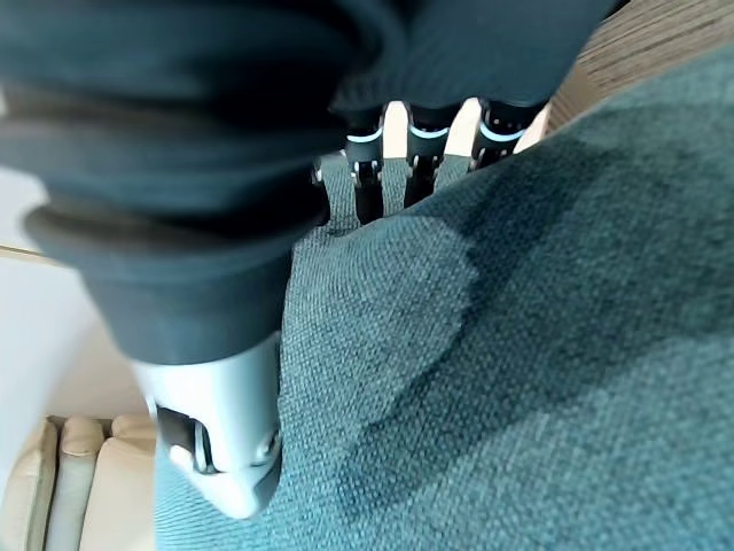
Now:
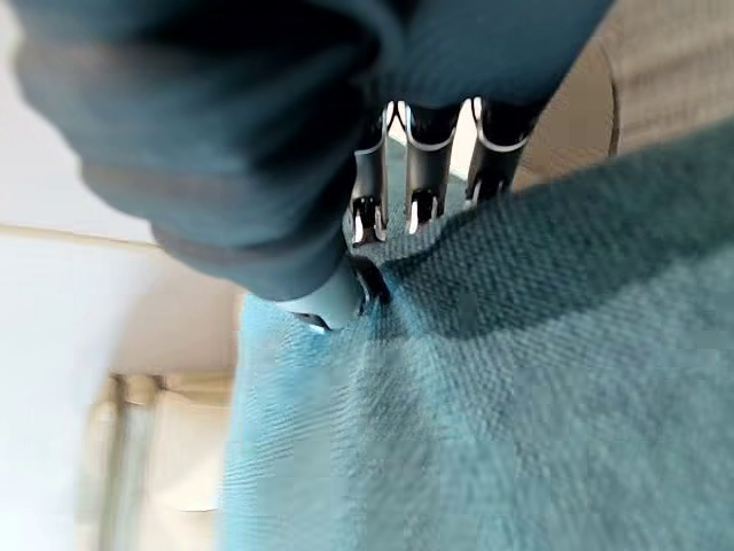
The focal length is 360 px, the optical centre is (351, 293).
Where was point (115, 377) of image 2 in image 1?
[51, 419]
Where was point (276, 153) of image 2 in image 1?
on the gripper
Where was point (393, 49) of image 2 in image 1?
on the gripper
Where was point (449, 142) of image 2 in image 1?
on the gripper
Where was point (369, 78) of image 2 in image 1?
on the gripper
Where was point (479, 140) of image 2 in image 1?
on the gripper
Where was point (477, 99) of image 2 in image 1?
on the gripper
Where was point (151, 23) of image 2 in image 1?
on the gripper
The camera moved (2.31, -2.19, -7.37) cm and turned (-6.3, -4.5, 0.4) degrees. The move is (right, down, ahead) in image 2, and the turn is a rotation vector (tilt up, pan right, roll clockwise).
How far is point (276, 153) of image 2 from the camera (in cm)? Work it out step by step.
Match in image 1: it moves with the camera, so can't triangulate
Depth ≈ 5.2 cm
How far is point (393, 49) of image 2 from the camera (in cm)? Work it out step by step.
Match in image 1: it moves with the camera, so can't triangulate
Depth ≈ 6.1 cm
